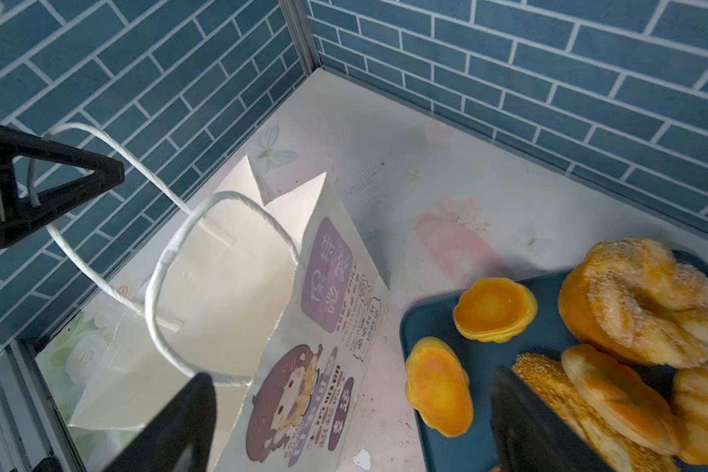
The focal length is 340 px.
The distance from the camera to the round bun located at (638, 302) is 0.358 m.
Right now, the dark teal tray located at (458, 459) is 0.391 m from the gripper tips.
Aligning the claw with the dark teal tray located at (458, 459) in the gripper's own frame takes 0.127 m to the right and 0.336 m down.
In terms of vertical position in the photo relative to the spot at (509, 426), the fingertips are further up.
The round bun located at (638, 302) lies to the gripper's right.
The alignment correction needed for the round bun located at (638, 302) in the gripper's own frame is 0.307 m to the right and 0.170 m down.
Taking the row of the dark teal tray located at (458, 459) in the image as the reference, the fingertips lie above it.
